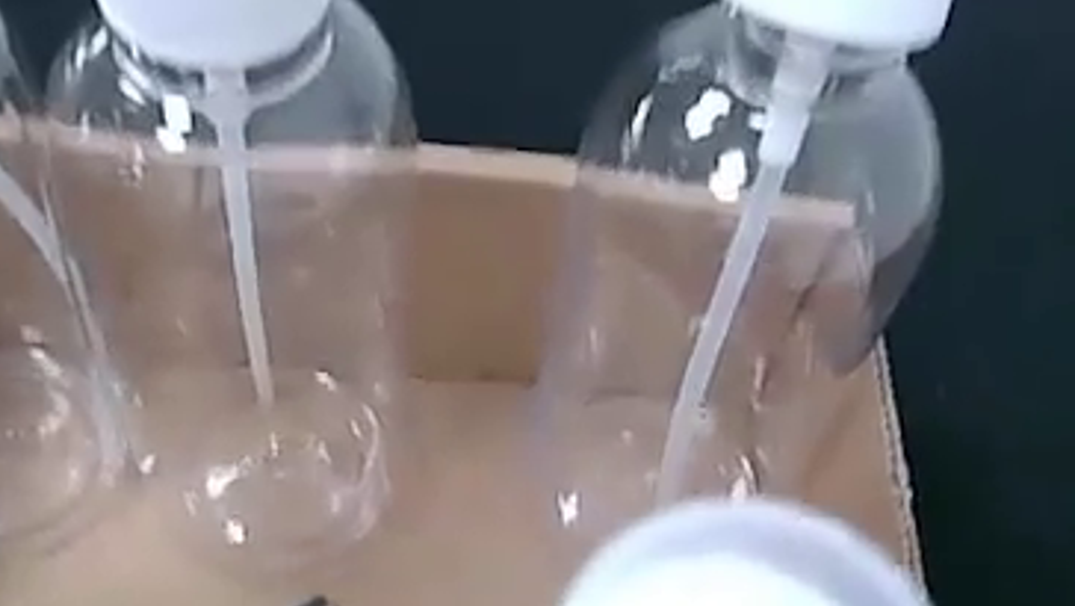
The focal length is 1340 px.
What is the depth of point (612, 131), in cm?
14.8
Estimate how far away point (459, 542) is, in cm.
21.3
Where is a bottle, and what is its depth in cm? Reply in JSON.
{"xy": [231, 101], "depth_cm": 13.2}
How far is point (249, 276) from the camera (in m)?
0.152
